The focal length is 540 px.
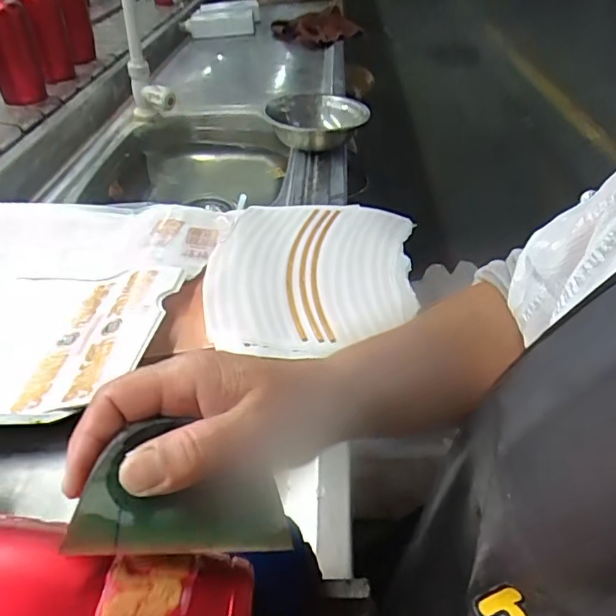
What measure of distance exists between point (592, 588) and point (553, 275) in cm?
15.9

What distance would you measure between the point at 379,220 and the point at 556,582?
1.592ft

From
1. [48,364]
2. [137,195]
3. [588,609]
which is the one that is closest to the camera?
[588,609]

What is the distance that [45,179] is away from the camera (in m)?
0.903

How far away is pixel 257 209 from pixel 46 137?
1.419 ft

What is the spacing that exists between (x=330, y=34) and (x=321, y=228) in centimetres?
90.5

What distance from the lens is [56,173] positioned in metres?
0.907

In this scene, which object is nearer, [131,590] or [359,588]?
[131,590]

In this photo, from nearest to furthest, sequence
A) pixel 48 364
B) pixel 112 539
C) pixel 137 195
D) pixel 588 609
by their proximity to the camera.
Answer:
1. pixel 588 609
2. pixel 112 539
3. pixel 48 364
4. pixel 137 195

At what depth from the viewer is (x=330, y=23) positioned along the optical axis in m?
1.304

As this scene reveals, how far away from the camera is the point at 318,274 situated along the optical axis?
0.555 metres

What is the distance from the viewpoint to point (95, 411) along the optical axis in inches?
8.83

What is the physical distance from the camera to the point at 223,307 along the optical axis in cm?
50.3

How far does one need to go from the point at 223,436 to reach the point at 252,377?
3.0 centimetres

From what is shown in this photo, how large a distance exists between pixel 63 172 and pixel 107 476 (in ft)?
2.726

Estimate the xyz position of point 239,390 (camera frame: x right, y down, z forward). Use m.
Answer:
(-0.030, 0.036, 0.234)

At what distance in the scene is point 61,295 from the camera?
0.580 m

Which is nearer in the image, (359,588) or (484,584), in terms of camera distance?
(484,584)

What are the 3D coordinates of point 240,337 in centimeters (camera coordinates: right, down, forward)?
(-6.0, 2.6, 47.6)

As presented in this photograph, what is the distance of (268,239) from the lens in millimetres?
595

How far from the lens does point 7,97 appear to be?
1.128 metres

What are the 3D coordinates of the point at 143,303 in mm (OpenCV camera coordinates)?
(-152, -4, 497)
